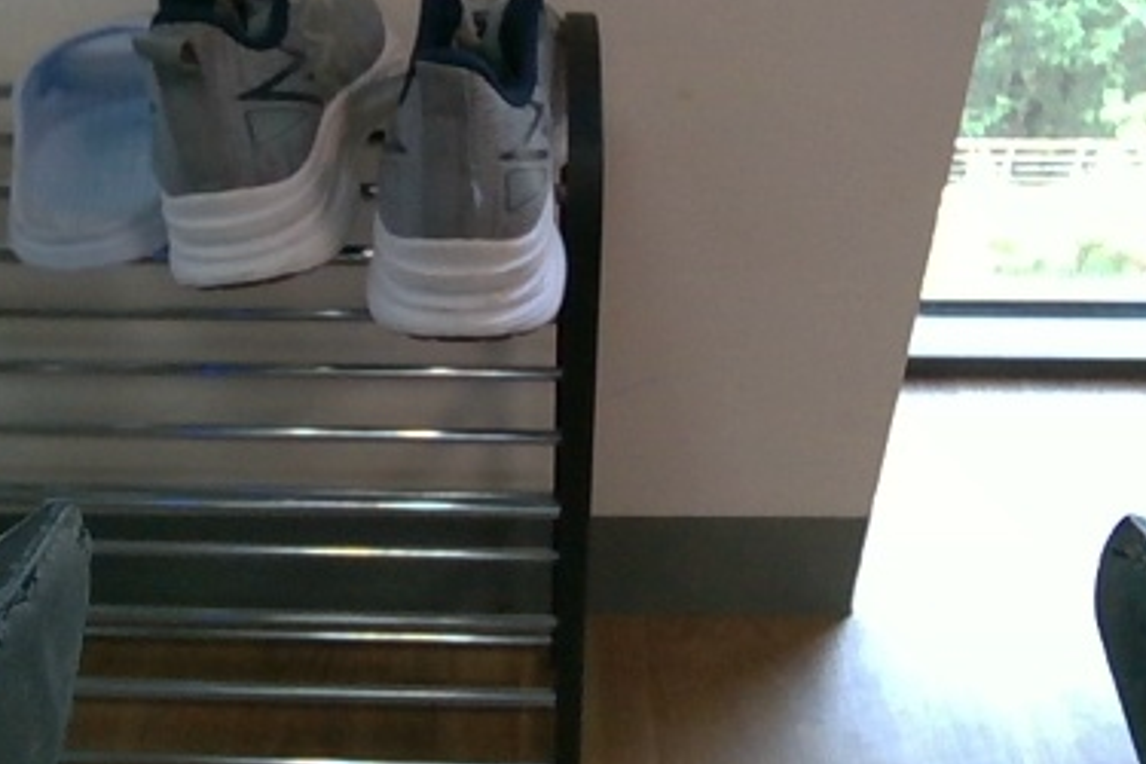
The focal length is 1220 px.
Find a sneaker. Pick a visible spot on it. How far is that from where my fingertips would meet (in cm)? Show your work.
Where the fingertips would meet: pixel (591, 547), depth ≈ 10.0 cm
Sneaker: pixel (466, 227), depth ≈ 48.5 cm
Ahead = object depth − fingertip depth = 48.5 − 10.0 = 38.5 cm
Right of the fingertips ≈ -2.0 cm
Down from the fingertips ≈ -4.1 cm
Total distance = √(ahead² + right² + down²) = √(38.5² + (-2.0)² + (-4.1)²) = 38.8 cm
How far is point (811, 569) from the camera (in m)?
0.931
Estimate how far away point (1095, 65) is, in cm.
112.9
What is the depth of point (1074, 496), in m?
1.139
